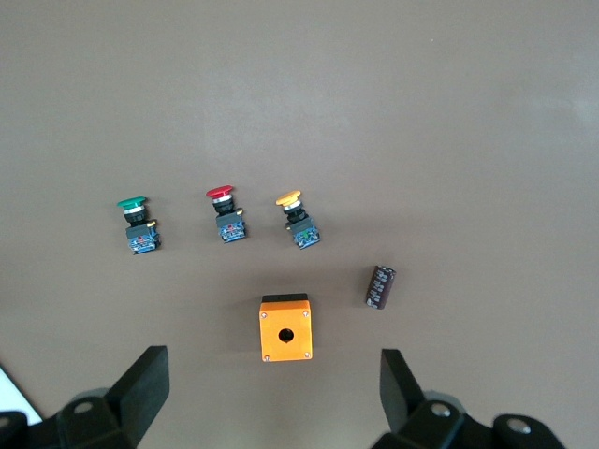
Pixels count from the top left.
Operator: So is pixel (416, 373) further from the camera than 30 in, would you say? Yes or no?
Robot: No
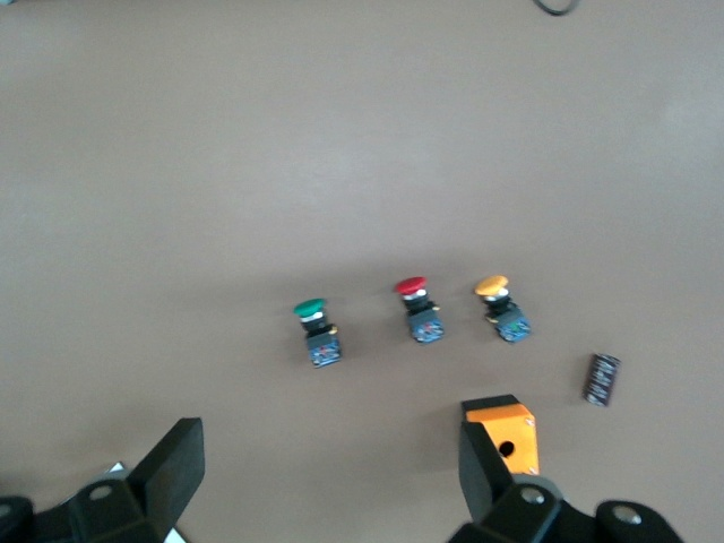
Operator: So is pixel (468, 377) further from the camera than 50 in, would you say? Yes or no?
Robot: No
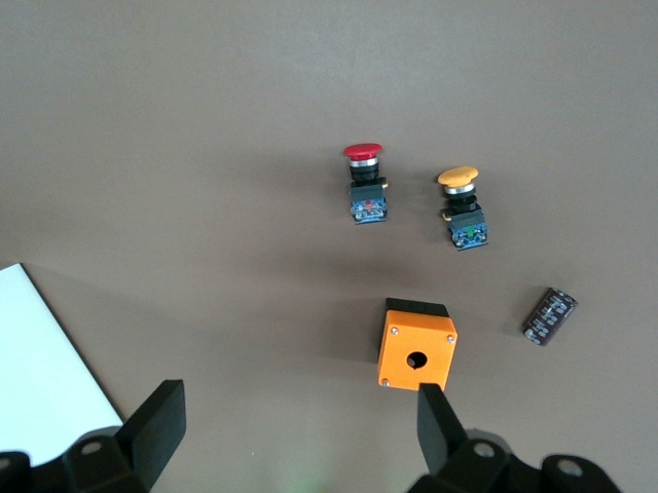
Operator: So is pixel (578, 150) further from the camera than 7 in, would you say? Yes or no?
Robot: Yes
